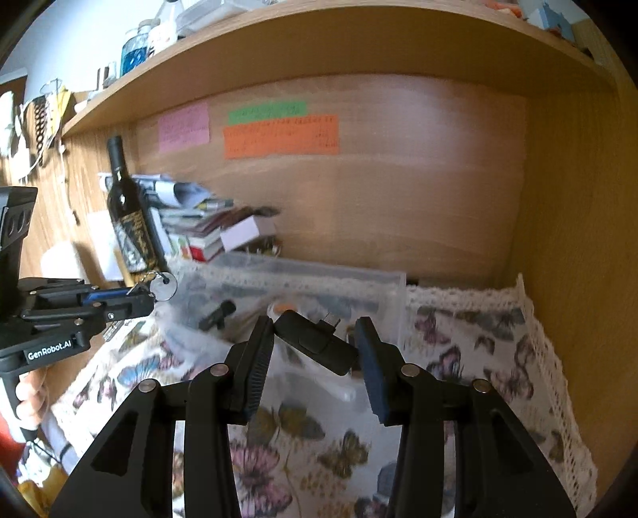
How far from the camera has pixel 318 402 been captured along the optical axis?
0.210 metres

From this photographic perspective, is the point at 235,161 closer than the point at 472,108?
No

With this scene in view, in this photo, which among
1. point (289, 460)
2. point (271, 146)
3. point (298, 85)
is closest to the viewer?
point (289, 460)

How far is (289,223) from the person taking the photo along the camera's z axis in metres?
0.427

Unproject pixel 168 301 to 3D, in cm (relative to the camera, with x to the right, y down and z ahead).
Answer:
(-23.4, 6.0, 34.4)

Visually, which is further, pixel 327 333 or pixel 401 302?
pixel 401 302

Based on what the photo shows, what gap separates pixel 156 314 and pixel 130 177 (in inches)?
8.64

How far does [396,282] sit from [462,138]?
238 millimetres

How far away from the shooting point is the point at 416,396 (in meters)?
0.063

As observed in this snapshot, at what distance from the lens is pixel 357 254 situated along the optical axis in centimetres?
42.1

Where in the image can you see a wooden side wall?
(578, 259)

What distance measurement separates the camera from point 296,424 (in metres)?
0.190

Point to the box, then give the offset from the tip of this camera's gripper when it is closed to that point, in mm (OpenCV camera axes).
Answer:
[394, 279], offset (96, -18, 153)

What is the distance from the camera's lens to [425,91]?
26.0 centimetres

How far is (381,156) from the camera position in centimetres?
33.2

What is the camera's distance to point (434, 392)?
0.063m

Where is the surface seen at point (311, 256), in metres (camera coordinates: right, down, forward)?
(-0.004, -0.014, 0.445)

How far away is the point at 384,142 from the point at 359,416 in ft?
1.150

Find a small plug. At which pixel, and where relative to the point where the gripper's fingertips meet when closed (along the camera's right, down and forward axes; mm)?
(315, 341), offset (0, 1, -12)

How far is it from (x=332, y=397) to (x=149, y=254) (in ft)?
1.094
